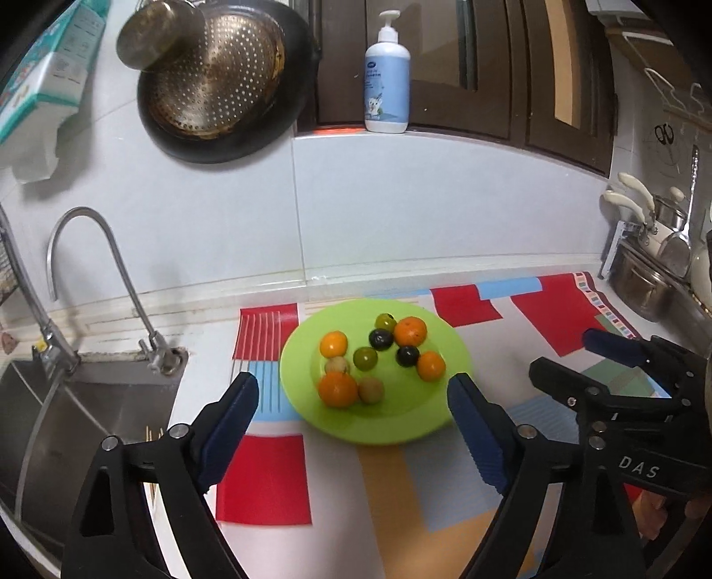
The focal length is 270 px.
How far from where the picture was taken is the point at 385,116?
282 millimetres

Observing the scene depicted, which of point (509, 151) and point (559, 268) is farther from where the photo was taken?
point (559, 268)

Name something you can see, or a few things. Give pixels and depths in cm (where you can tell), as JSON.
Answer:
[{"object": "white-and-blue pump bottle", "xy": [386, 75], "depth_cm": 24.6}, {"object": "steel sink", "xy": [66, 409]}, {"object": "lime-green plate", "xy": [307, 356], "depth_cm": 30.9}, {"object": "black pan", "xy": [222, 84], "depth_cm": 18.7}, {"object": "curved faucet", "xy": [113, 244]}, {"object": "teal-and-white carton", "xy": [49, 75]}]

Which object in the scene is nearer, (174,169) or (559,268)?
(174,169)

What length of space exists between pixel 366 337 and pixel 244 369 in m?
0.154

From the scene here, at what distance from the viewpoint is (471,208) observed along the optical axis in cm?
36.5

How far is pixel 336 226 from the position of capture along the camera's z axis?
1.162ft

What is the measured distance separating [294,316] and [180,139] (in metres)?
0.275

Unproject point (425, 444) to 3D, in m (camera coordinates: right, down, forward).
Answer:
(0.069, 0.136, 0.230)

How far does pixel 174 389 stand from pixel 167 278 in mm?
168

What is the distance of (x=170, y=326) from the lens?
372mm

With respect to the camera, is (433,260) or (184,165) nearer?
(184,165)

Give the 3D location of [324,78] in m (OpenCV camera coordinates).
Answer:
(-0.040, -0.309, 0.283)

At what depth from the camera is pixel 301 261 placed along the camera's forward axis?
14.79 inches

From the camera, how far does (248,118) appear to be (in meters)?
0.221

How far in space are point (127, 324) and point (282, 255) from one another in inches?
12.35

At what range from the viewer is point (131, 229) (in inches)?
11.40

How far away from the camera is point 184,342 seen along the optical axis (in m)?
0.348
